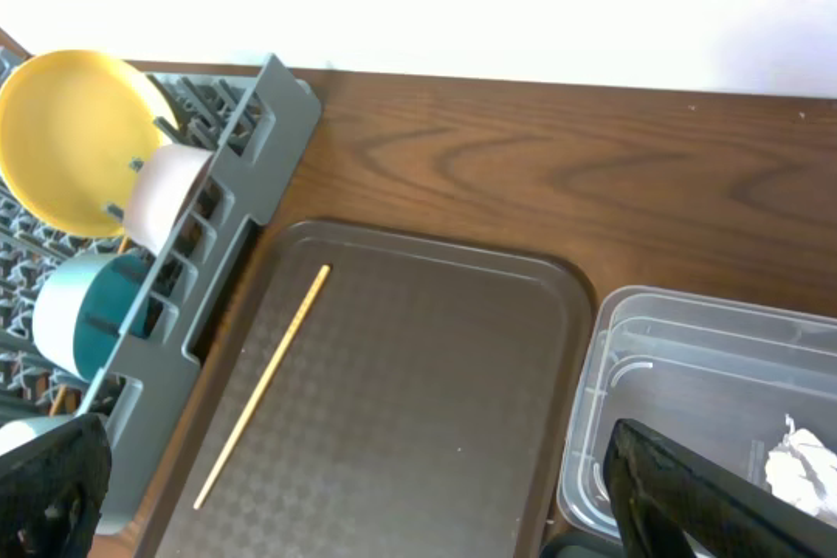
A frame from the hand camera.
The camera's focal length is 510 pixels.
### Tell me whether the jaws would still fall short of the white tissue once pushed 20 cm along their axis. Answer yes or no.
no

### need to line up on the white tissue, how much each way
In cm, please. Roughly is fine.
26 to the right, then 15 down

